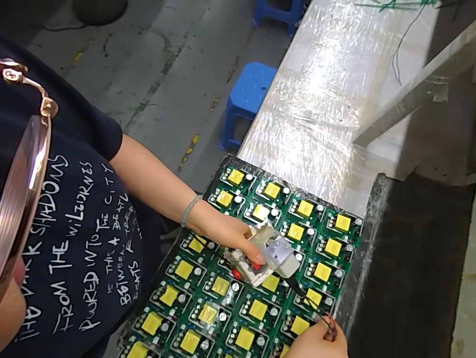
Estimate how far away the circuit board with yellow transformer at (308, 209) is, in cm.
53.5
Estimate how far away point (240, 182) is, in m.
0.539
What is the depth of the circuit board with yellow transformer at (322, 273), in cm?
49.3
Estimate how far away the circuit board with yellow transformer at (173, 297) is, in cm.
48.1
